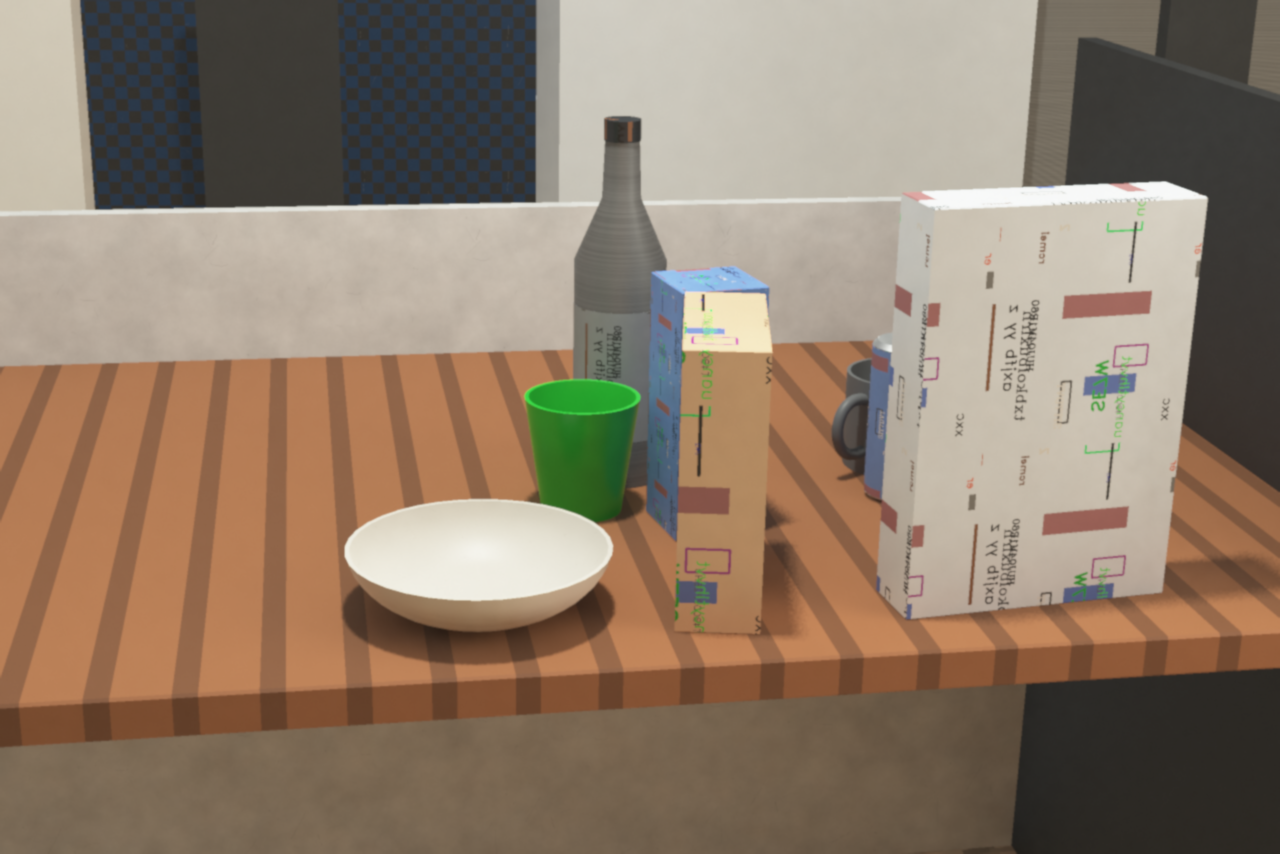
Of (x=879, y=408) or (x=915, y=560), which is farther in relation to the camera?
(x=879, y=408)

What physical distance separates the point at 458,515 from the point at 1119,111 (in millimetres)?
859

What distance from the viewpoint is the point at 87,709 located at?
1.20 metres

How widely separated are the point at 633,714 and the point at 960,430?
90.3 cm

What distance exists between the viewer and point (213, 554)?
4.670 ft

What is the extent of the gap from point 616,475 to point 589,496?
0.089 ft

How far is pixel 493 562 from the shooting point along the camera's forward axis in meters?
1.40

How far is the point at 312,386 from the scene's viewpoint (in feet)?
5.99

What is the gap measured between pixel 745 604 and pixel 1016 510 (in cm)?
20.4

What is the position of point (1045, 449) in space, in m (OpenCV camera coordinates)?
(0.283, 0.016, 1.322)

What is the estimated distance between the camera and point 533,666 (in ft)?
4.11

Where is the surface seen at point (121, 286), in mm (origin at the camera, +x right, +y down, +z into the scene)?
(-510, -138, 1866)

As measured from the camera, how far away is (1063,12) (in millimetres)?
3605

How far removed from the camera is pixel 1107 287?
129.6 cm

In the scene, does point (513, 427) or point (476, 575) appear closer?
point (476, 575)

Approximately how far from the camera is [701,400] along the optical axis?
1.25 metres

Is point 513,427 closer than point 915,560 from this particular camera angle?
No
